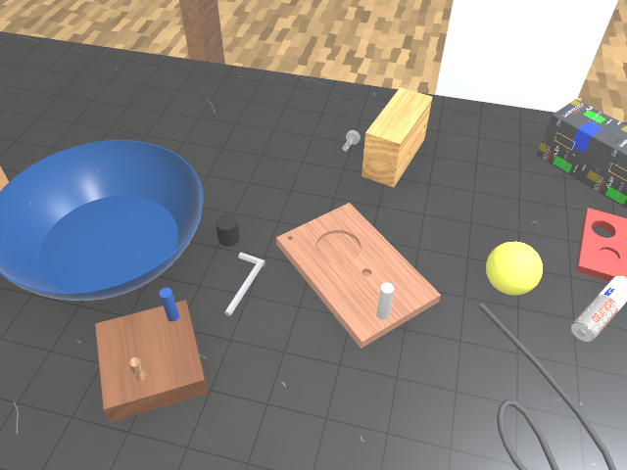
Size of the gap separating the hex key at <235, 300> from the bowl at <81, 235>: 4.3 cm
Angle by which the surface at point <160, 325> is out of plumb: 90 degrees
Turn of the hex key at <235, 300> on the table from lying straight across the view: 66 degrees
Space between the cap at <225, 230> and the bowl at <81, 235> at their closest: 1.7 cm
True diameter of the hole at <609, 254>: 1.7 cm
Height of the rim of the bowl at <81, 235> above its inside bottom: 4.2 cm
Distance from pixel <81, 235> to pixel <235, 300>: 15.2 cm
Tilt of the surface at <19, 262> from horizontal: 53 degrees
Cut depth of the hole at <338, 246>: 0.4 cm
